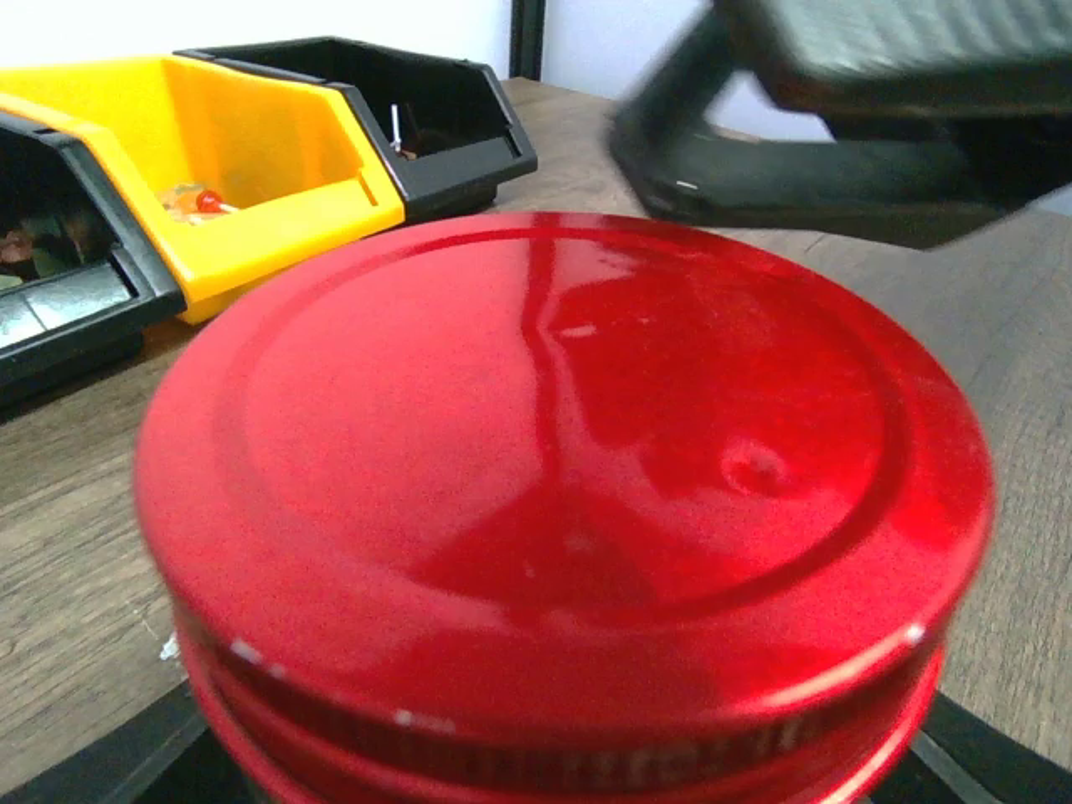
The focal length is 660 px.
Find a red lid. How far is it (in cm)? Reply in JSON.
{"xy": [593, 481], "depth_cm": 4.9}
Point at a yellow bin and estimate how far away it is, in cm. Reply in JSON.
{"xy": [170, 121], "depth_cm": 39.0}
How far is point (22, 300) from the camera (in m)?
0.22
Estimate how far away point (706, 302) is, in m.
0.07
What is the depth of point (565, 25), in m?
0.77
